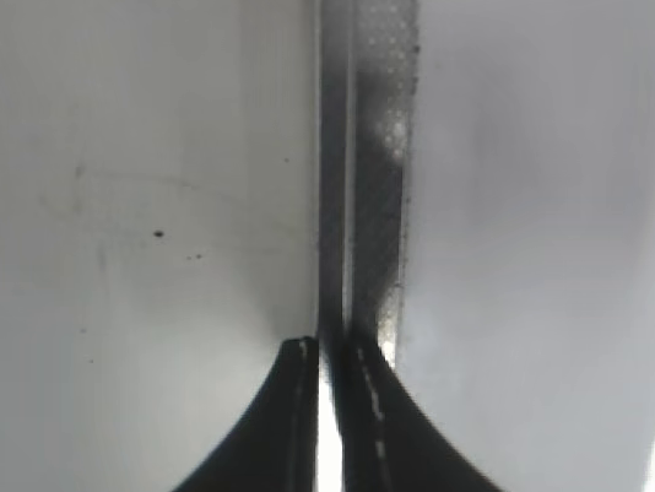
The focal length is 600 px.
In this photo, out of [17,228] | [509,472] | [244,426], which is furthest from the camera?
[509,472]

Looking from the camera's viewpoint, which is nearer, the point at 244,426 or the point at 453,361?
the point at 244,426

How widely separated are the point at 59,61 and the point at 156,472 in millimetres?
87

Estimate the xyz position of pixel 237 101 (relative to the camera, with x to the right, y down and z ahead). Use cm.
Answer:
(-1.6, -2.5, 10.5)

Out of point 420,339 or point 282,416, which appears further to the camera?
point 420,339

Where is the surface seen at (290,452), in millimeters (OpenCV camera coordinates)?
(-5, 27, 80)

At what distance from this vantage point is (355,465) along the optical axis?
94mm

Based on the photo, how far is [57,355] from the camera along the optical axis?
12.1 cm

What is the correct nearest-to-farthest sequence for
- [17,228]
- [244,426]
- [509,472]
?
1. [244,426]
2. [17,228]
3. [509,472]

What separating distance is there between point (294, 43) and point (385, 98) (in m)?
0.018

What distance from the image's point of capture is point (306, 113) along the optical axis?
0.106m

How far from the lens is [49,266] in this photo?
113 mm

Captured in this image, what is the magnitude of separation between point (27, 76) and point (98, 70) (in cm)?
1.2

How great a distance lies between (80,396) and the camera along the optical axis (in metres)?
0.125

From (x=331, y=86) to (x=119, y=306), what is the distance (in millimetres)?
59

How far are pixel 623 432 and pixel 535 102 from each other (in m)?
0.076

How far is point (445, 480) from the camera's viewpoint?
2.90 inches

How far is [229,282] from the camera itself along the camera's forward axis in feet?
0.384

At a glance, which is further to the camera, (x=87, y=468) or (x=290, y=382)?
(x=87, y=468)

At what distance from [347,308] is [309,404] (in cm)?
2.9

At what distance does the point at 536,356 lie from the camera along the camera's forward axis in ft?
0.414

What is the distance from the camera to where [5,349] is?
4.72 inches

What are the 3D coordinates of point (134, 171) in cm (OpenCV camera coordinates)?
(-3.5, -1.3, 10.7)
